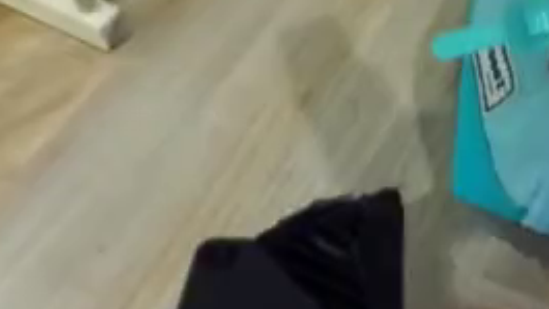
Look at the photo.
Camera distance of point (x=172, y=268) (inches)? 11.5
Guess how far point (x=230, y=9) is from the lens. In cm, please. 36.2
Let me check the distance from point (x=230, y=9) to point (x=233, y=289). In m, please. 0.248
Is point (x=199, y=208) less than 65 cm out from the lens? yes
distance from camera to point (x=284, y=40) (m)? 0.348
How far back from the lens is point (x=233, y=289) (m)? 0.132
